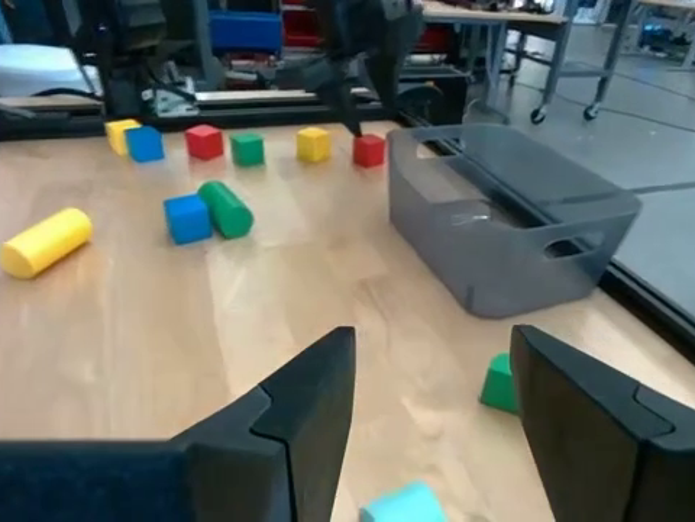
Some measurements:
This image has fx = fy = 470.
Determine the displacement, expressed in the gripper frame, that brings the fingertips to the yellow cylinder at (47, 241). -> Left: 10.5 in, down: 2.0 in and forward: 9.2 in
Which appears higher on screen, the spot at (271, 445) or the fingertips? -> The fingertips
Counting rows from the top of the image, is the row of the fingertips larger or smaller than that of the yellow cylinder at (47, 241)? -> Larger
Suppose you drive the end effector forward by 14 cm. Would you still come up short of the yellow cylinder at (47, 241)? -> Yes
